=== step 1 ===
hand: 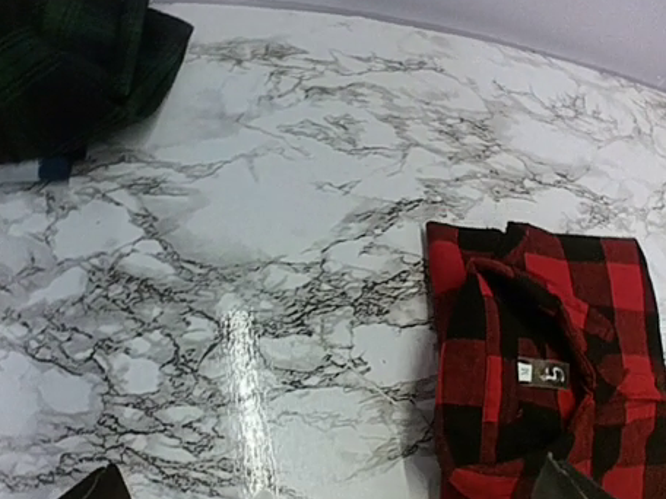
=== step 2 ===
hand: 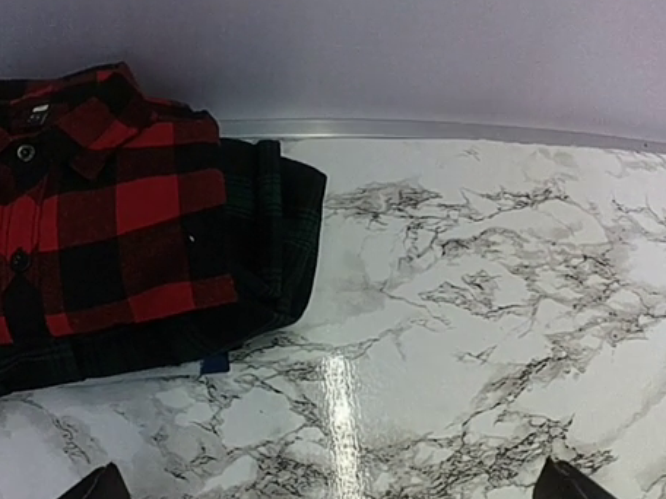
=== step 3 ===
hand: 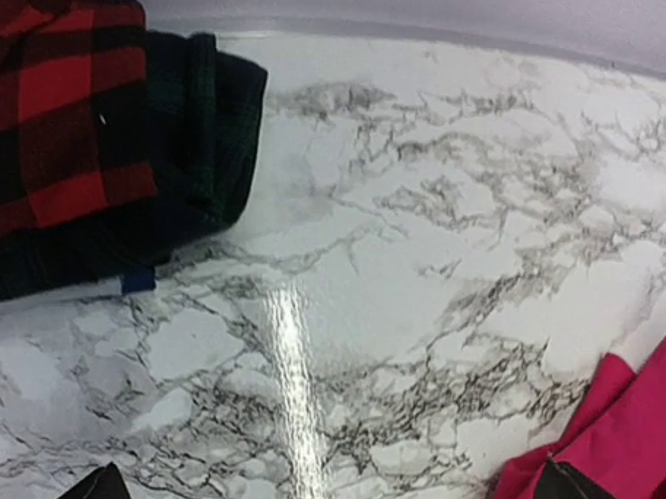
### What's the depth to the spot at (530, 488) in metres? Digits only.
0.258

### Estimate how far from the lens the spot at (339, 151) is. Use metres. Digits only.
0.351

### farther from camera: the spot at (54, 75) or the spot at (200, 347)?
spot at (200, 347)

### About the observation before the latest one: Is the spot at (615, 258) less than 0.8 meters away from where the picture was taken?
Yep.

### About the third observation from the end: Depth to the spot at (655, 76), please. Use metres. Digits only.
0.646

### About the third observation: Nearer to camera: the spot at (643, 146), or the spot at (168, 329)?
spot at (168, 329)

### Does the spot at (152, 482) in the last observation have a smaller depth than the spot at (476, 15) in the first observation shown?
Yep.

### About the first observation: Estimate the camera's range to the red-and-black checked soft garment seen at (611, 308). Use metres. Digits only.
0.341

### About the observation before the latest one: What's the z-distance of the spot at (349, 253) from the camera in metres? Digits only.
0.394

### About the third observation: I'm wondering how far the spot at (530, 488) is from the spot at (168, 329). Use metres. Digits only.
0.239

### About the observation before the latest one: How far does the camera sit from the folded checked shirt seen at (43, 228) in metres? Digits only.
0.253

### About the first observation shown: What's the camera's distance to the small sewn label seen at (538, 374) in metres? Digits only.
0.292

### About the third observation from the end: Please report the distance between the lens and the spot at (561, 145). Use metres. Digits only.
0.468

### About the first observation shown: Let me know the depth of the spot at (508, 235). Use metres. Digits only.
0.365

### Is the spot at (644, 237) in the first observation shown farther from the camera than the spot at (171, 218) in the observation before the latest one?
Yep.

